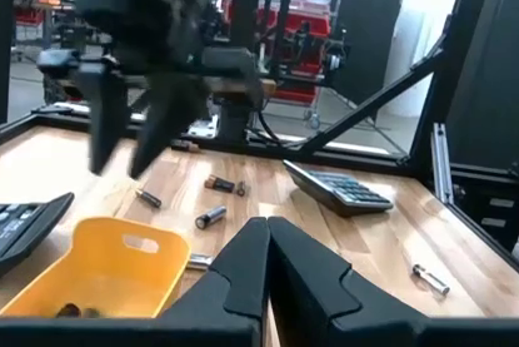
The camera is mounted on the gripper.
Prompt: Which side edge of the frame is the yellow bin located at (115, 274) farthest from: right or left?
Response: right

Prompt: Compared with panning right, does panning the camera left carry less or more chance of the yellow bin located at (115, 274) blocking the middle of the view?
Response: more

